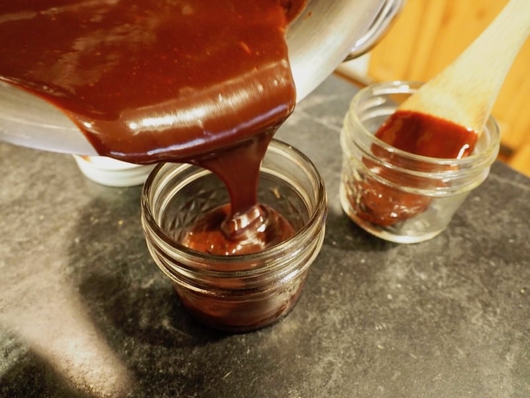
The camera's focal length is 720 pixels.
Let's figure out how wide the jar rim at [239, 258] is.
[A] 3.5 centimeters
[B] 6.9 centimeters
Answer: [B]
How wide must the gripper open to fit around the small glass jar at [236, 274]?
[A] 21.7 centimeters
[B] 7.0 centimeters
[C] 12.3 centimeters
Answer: [B]
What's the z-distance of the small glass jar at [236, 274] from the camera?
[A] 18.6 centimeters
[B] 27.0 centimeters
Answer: [B]
